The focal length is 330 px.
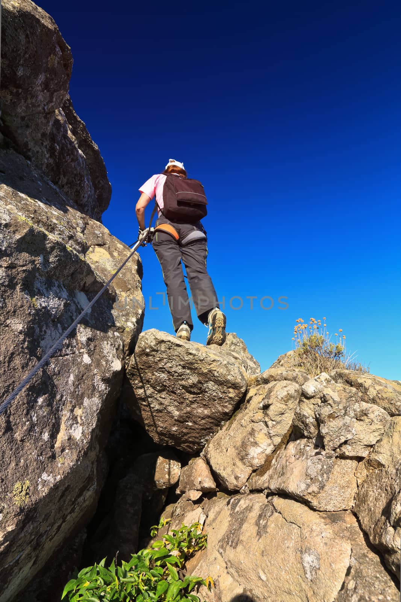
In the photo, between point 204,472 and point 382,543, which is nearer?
point 382,543

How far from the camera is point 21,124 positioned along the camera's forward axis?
15.9 ft

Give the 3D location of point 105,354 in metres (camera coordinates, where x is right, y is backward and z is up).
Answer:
(-1.20, -4.18, -0.67)

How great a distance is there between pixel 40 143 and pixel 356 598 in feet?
21.6

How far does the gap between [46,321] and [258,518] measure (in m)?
2.86

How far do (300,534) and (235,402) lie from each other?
6.32ft

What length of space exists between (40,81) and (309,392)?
17.7 ft

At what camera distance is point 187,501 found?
4.36 metres

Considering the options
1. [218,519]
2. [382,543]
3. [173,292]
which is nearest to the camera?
[382,543]

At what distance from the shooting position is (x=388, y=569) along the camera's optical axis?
2203 millimetres

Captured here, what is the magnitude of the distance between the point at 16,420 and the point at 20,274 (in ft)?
4.41

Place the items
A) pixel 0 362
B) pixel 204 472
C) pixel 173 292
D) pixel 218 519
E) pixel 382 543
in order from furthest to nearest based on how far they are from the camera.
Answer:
1. pixel 173 292
2. pixel 204 472
3. pixel 218 519
4. pixel 0 362
5. pixel 382 543

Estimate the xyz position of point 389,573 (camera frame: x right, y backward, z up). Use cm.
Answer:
(125, -220, -180)

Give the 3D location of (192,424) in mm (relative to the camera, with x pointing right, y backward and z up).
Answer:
(-106, -4680, -1743)

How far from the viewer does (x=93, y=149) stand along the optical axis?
7.90m

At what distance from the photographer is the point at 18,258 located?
3221mm

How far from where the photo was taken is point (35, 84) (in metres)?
4.61

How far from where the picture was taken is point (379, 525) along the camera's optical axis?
232 cm

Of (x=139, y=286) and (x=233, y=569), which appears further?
(x=139, y=286)

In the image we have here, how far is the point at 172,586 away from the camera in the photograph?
288cm

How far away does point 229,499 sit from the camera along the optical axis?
3.82 metres

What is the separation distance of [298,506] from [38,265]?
341cm

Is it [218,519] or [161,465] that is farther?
[161,465]
